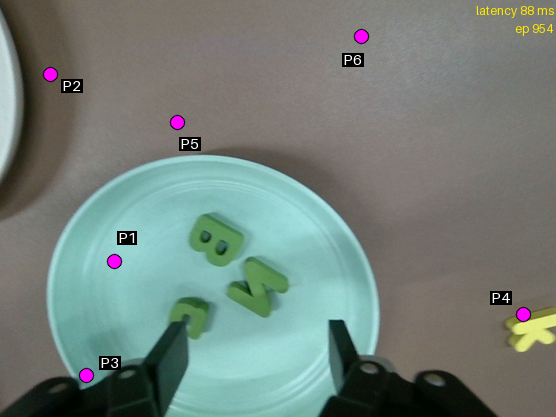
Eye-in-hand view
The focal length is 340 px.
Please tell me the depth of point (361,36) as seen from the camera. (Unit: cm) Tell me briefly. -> 18.4 centimetres from the camera.
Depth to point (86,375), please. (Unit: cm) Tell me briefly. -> 20.9 centimetres or so.
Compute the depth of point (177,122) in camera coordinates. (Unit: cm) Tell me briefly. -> I'd say 19.8 centimetres.
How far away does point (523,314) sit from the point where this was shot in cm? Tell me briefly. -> About 22.0 centimetres.
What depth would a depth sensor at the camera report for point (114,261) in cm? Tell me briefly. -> Around 20.9 centimetres.
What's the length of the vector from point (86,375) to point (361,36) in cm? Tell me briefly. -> Approximately 26.1 centimetres.
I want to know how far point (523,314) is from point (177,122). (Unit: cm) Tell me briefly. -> That's roughly 25.3 centimetres.
